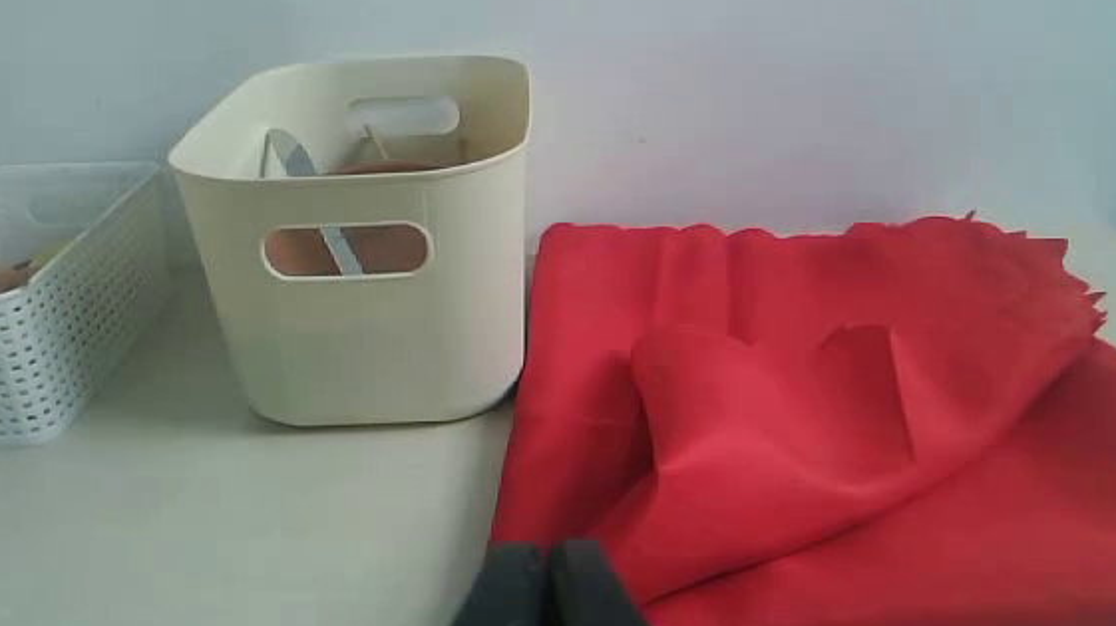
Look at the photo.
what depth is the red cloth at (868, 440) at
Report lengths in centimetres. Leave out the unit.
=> 43.8
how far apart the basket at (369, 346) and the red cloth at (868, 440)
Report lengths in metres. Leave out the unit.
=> 0.240
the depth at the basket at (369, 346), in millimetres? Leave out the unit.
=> 489
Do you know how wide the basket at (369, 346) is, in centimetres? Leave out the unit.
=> 15.6
